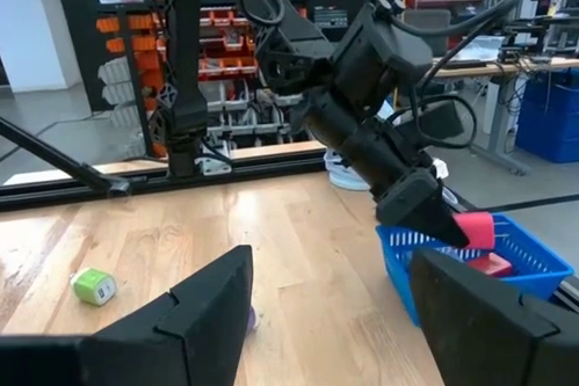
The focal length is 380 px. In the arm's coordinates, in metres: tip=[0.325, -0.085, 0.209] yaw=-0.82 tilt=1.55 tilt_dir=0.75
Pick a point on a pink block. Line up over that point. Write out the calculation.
Pink block: at (477, 231)
Going straight down, the gripper lands: below the image
Offset right in the image ≈ 0.165 m
Offset up in the image ≈ 0.233 m
Image right, in the arm's axes = (cos(yaw), sin(yaw)) = (cos(-0.82), sin(-0.82)) = (0.682, -0.731)
Image up, in the arm's axes = (-sin(yaw), cos(yaw)) = (0.731, 0.682)
Move = offset right × image right + offset up × image up = 0.165 × (0.682, -0.731) + 0.233 × (0.731, 0.682) = (0.283, 0.038) m
Goal = tip + move = (0.325, -0.085) + (0.283, 0.038) = (0.608, -0.047) m
Length of the move = √(0.283² + 0.038²) = 0.286 m
Already lined up (within 0.02 m)? 0.286 ≥ 0.02, so no
